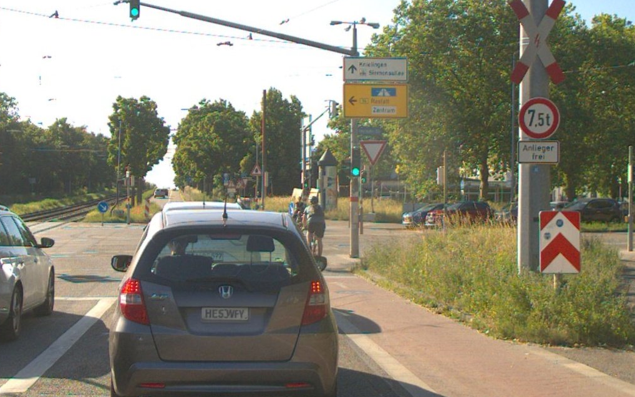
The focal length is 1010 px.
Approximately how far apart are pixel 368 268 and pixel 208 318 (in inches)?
654

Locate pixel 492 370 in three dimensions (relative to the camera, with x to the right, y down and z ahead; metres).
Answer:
(1.70, 1.60, 9.97)

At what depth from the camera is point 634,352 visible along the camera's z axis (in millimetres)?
11640

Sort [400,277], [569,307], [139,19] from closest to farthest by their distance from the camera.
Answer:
[569,307], [400,277], [139,19]

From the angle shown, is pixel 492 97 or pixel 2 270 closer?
pixel 2 270

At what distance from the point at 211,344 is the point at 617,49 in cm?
7998

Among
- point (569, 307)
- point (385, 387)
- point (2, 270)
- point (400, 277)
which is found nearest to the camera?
point (385, 387)

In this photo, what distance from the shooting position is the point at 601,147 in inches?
3163

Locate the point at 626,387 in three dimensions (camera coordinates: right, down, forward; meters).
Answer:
(2.76, 1.61, 9.25)

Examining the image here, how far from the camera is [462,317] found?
577 inches

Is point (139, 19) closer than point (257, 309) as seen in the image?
No

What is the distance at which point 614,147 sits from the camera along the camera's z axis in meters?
80.5

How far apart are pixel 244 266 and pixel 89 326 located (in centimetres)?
542

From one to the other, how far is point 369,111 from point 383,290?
39.3ft

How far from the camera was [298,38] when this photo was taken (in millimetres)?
29394

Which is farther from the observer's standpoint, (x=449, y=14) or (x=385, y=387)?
(x=449, y=14)

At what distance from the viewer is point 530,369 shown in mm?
10098

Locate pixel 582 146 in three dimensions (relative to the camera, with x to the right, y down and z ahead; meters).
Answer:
(20.95, -3.93, 81.66)

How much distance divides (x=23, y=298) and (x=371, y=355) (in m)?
4.17

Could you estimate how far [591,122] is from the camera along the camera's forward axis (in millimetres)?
76961

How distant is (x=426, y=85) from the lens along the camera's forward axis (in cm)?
7585

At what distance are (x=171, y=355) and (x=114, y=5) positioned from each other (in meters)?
14.5

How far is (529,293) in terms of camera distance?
13455 mm
